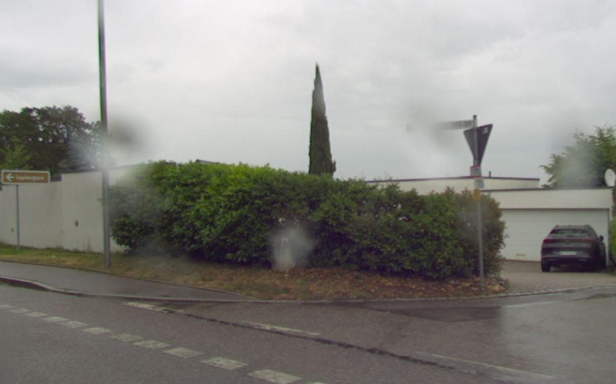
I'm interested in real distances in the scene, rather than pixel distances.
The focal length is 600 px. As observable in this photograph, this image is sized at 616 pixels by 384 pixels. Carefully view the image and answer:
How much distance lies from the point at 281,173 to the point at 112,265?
5461 mm

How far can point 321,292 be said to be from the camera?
10.1 metres

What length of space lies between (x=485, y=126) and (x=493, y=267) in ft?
8.11

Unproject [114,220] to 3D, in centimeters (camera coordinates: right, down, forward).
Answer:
(-490, 72, 1561)

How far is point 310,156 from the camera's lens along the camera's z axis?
102 feet

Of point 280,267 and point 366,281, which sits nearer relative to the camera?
point 366,281

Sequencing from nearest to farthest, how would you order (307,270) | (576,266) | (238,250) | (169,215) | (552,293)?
(552,293)
(307,270)
(238,250)
(169,215)
(576,266)

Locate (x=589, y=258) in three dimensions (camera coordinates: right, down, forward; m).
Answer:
(8.67, 2.00, 17.82)

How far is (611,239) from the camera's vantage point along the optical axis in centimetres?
1776

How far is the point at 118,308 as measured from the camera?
15500 millimetres

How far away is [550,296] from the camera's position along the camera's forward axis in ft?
31.5

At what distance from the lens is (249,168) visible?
12.5 metres

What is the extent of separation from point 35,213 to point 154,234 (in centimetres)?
1045

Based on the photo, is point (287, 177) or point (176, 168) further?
point (176, 168)

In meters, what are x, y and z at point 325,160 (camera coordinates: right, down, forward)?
(0.94, -1.60, 30.84)

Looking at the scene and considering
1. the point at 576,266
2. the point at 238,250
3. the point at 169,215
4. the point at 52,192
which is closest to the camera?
the point at 238,250

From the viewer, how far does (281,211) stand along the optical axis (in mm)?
11573

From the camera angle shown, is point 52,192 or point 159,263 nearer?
point 159,263

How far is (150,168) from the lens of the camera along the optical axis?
15.5 metres

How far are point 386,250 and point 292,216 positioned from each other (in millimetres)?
2525

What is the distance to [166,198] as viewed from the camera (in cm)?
1384

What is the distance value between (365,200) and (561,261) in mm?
10054

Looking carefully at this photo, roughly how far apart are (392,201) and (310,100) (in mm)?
21018
